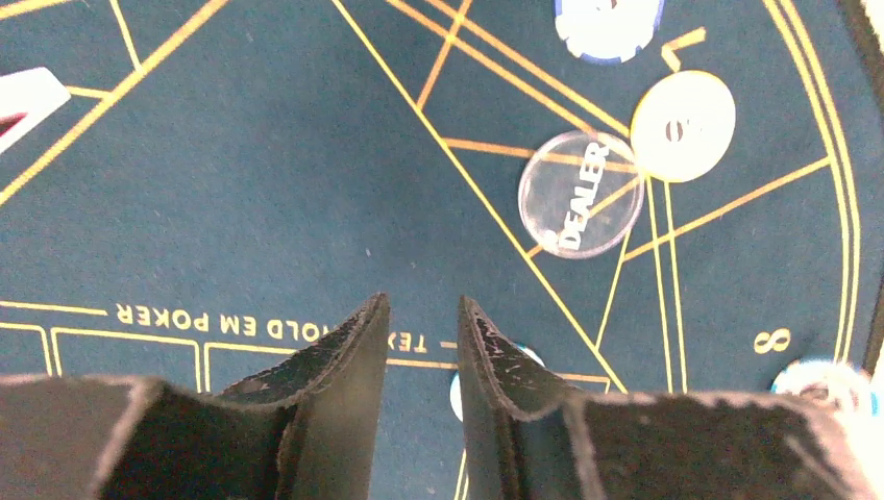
Estimate the yellow disc's real width, not how big it looks in the image.
Answer:
4 centimeters
How much is the distance from the whitish poker chip at (606, 28) to the yellow disc at (686, 111)?
Answer:
5 centimeters
From the camera, how far is the whitish poker chip at (606, 28)?
Answer:
16 centimeters
At what distance from the camera does the yellow disc appear?
Answer:
17 centimeters
